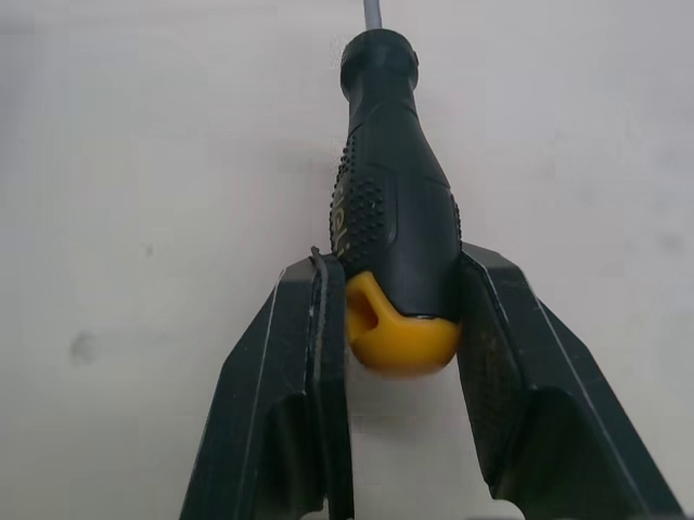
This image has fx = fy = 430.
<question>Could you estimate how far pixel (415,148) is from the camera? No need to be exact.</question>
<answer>4 inches</answer>
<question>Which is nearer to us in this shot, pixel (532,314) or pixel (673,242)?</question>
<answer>pixel (532,314)</answer>
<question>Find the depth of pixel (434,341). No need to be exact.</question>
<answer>3 inches</answer>
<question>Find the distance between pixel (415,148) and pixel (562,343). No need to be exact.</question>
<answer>2 inches</answer>
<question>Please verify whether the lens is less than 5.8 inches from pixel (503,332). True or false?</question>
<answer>true</answer>
